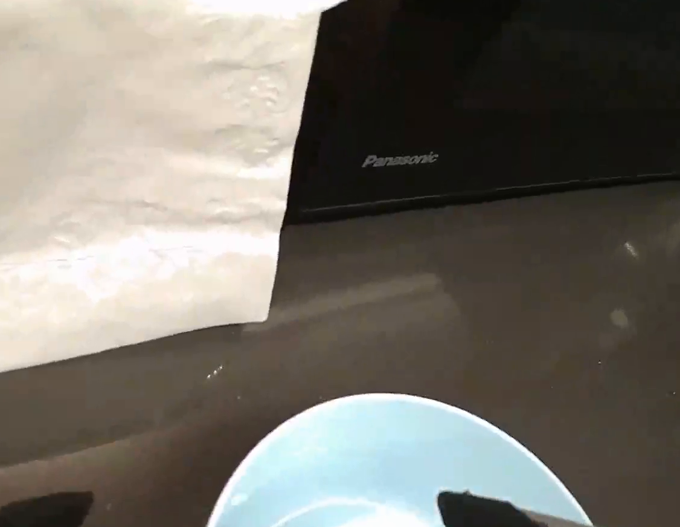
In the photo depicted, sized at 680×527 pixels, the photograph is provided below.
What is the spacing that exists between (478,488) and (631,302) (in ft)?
0.645

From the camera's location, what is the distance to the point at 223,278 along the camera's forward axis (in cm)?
19.3

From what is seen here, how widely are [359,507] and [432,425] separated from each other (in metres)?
0.037

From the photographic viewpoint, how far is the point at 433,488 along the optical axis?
17.6 cm

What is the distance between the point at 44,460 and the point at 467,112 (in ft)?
0.658

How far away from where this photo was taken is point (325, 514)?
0.171 m

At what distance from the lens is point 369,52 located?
19.4 centimetres

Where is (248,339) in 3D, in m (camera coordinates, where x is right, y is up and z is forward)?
(-0.032, -0.026, 0.212)

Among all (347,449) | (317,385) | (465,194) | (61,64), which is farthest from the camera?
(465,194)

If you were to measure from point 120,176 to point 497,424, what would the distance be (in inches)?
6.63

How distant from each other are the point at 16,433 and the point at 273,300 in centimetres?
10.6

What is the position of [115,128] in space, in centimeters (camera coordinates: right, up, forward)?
(-5.5, 3.5, 14.4)

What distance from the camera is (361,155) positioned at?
0.765 feet

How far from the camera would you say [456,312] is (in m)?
0.262

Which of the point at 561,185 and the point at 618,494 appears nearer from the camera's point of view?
the point at 618,494

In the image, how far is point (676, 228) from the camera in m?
0.404

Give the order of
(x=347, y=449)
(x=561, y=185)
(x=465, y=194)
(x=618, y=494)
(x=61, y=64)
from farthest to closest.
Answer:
(x=561, y=185) → (x=465, y=194) → (x=618, y=494) → (x=347, y=449) → (x=61, y=64)

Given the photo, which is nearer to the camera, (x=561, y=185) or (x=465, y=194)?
(x=465, y=194)

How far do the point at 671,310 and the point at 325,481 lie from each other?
0.857ft

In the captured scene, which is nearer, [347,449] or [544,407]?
[347,449]

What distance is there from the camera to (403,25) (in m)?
0.189

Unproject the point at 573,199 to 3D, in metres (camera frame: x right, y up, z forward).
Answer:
(0.142, 0.040, 0.368)

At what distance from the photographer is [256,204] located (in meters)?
0.181
